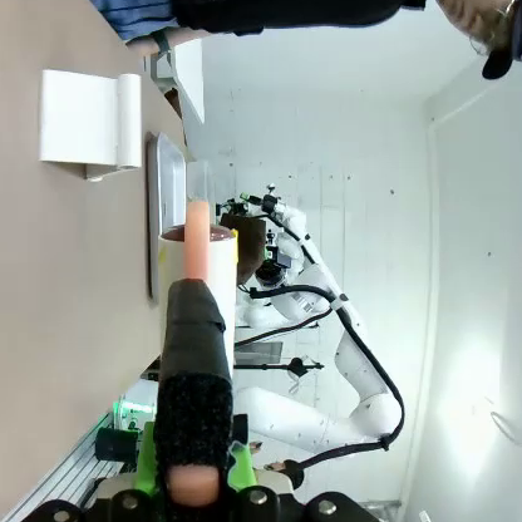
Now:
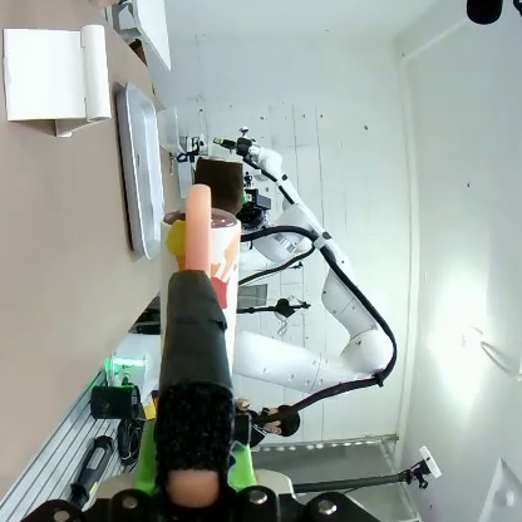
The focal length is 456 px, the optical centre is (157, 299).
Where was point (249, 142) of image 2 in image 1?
[274, 199]
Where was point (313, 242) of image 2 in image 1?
[330, 303]
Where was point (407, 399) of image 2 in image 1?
[412, 467]
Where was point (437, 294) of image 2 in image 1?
[451, 362]
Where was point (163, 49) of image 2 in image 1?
[198, 101]
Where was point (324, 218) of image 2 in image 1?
[343, 281]
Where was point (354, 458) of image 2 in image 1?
out of view
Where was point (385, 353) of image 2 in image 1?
[393, 417]
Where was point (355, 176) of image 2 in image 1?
[378, 240]
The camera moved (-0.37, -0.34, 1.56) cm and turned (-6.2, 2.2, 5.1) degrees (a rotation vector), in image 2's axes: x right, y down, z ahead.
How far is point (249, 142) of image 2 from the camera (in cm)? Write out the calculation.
Match in image 1: (274, 199)
Lens distortion: too large to triangulate
Estimated depth ≈ 225.1 cm
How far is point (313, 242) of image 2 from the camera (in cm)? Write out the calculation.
Match in image 1: (330, 303)
Lens distortion: too large to triangulate
Estimated depth ≈ 121.3 cm
